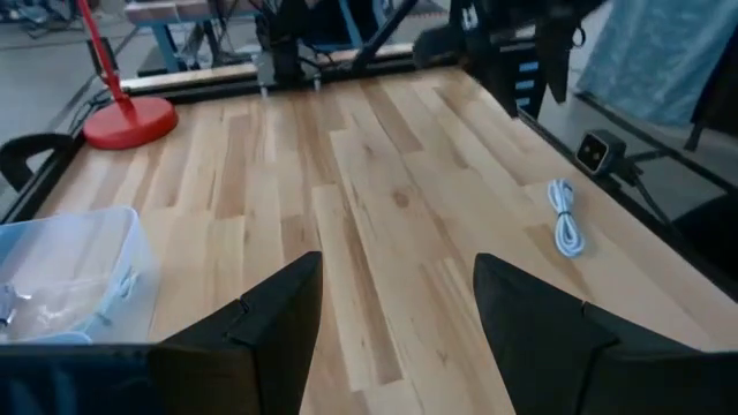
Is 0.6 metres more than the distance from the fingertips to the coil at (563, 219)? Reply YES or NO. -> YES
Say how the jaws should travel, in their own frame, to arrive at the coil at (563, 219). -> right 0.209 metres, down 0.100 metres and forward 0.304 metres
